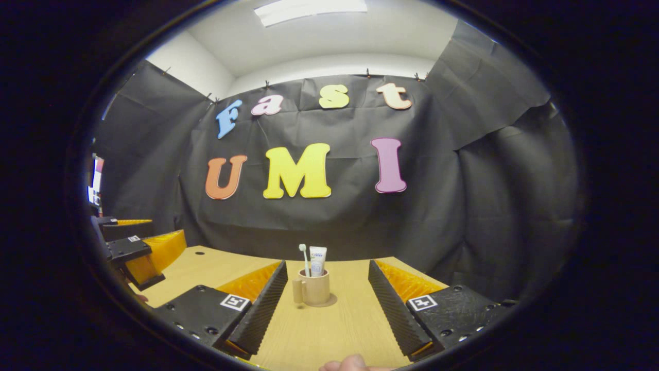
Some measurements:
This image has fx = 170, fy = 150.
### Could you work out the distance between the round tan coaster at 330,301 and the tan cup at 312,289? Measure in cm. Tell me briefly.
I get 8.3 centimetres.

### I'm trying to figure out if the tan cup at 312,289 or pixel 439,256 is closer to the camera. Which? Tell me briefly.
Looks like the tan cup at 312,289.

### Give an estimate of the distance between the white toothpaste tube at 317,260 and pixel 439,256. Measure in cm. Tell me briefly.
Best guess: 63.7 centimetres.

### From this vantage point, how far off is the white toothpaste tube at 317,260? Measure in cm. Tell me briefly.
About 35.9 centimetres from the camera.

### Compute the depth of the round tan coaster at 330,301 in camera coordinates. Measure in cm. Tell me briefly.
Roughly 34.4 centimetres from the viewpoint.

